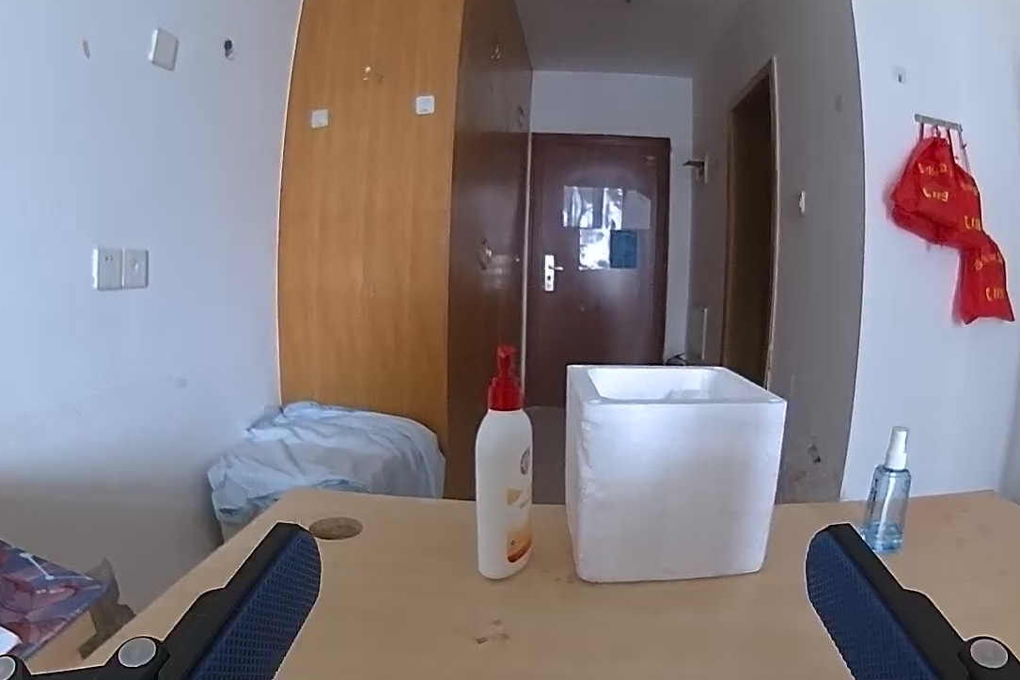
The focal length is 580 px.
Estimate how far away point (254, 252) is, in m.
1.566
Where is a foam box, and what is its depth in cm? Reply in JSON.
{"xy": [676, 471], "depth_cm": 45.5}
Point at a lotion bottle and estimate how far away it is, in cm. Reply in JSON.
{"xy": [504, 471], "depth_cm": 46.0}
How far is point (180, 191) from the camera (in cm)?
116.5
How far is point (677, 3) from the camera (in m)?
2.719
